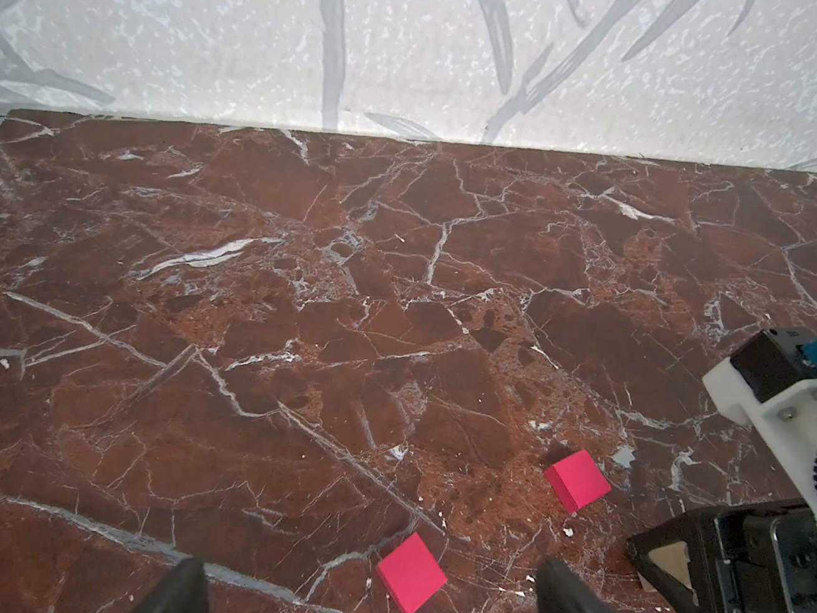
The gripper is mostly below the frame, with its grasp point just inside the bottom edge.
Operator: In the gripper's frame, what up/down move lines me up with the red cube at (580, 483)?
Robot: 4.7 in down
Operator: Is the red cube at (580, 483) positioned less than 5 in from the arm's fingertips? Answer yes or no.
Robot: no
